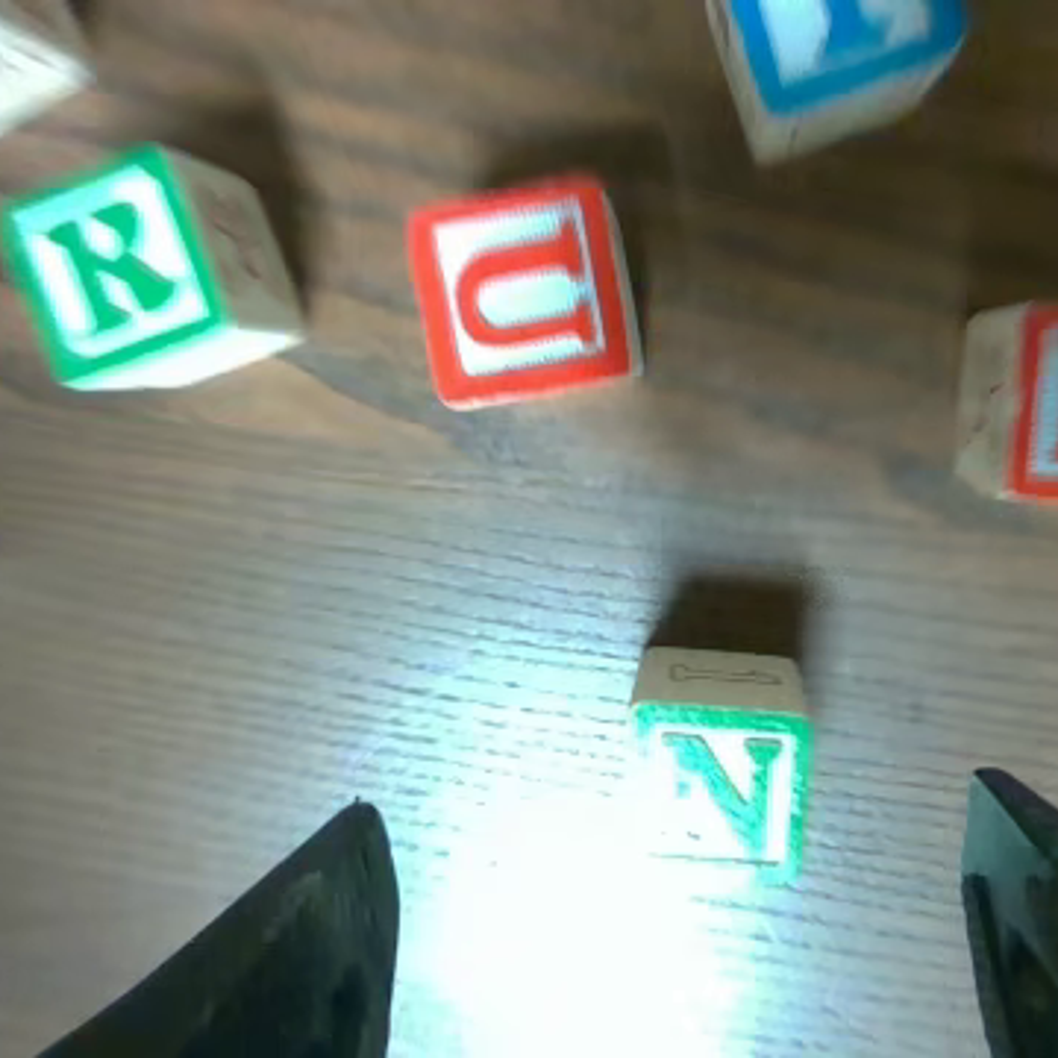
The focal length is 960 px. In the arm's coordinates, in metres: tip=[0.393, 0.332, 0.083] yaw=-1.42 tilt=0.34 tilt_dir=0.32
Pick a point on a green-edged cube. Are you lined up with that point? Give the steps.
Green-edged cube: pixel (724, 724)
Spot straight below the gripper: (674, 707)
Offset right in the picture ≈ 0.008 m
Offset up in the picture ≈ -0.003 m
Picture right, in the arm's axes = (cos(yaw), sin(yaw)) = (cos(-1.42), sin(-1.42)) = (0.150, -0.989)
Picture up, in the arm's axes = (-sin(yaw), cos(yaw)) = (0.989, 0.150)
Move = offset right * picture right + offset up * picture up = 0.008 * (0.150, -0.989) + (-0.003) * (0.989, 0.150) = (-0.002, -0.008) m
Target = tip + move = (0.393, 0.332) + (-0.002, -0.008) = (0.391, 0.324) m
Distance to move = sqrt((-0.002)^2 + (-0.008)^2) = 0.008 m
Lined up (within 0.02 m)? 0.008 < 0.02, so yes
